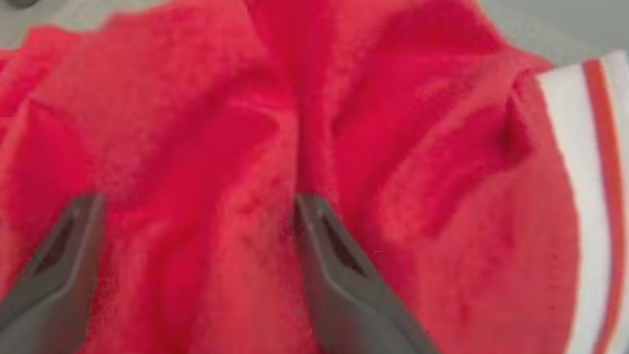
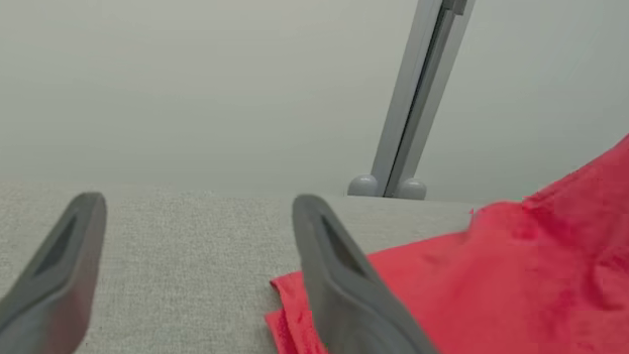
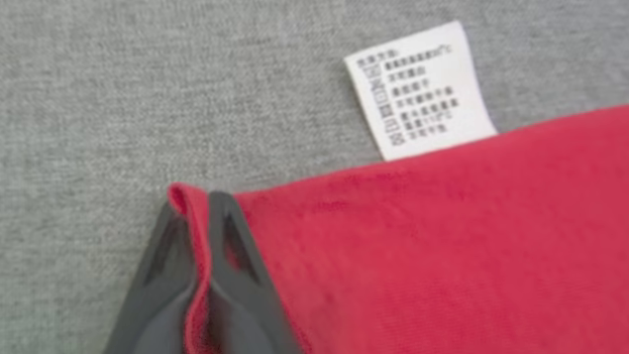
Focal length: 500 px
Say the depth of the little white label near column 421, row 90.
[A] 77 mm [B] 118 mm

B

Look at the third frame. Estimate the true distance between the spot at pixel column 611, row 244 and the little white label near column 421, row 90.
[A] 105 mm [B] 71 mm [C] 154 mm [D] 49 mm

D

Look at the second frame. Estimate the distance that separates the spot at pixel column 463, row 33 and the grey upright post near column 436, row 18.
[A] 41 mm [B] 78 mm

A

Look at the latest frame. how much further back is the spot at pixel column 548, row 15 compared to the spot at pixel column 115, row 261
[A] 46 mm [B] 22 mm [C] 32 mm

A

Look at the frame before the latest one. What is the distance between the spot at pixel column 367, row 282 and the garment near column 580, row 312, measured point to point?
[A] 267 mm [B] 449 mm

A

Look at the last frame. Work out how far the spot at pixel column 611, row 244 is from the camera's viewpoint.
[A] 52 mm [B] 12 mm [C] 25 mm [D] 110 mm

D

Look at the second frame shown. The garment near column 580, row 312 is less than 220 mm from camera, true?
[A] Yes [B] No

B

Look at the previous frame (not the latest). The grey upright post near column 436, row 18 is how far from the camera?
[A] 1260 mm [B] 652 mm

B

